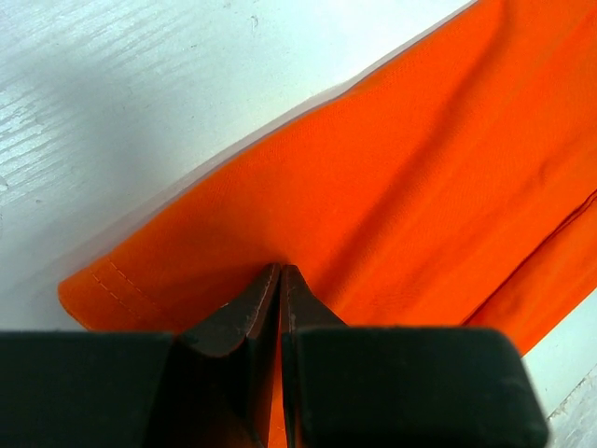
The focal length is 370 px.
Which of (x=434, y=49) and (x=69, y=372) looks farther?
(x=434, y=49)

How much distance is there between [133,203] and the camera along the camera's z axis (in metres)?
0.119

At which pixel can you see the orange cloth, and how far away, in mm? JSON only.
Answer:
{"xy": [373, 205], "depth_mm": 164}

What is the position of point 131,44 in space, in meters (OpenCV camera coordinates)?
(-0.048, -0.054, 0.106)

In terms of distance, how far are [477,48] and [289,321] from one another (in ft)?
0.503

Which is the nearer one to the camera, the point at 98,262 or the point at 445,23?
the point at 98,262

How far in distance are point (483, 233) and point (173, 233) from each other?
16.7 centimetres

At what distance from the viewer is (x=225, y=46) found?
11.7cm

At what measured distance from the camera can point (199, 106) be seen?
11.9 cm

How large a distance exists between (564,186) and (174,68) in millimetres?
235

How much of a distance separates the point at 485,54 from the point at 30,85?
0.178 meters

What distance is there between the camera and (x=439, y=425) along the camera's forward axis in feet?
0.096

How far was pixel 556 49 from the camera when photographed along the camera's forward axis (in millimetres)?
185

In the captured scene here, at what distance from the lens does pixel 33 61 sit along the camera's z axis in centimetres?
9.7

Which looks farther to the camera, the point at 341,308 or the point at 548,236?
the point at 548,236

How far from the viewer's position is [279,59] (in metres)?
0.127

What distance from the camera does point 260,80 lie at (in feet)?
0.413

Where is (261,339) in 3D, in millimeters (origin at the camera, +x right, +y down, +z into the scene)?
(-7, 22, 74)
